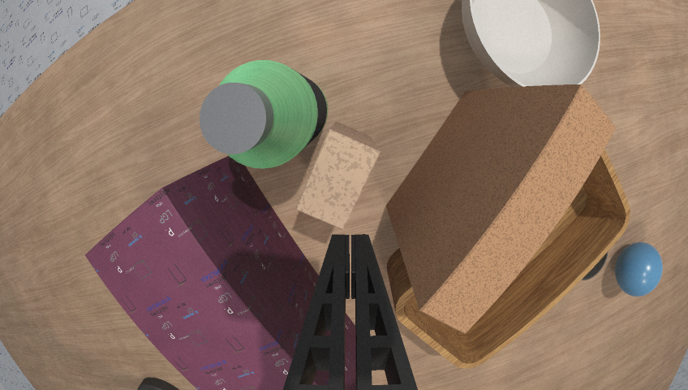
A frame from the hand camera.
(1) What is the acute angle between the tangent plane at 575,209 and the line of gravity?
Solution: 89 deg
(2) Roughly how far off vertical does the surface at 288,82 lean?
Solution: 30 deg
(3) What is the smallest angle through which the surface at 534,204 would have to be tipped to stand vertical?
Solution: 90 deg
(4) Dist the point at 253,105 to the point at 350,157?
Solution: 7 cm
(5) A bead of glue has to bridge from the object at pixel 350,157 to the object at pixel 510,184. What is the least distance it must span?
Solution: 4 cm
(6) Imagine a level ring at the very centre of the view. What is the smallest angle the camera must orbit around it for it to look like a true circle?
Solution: 16 deg
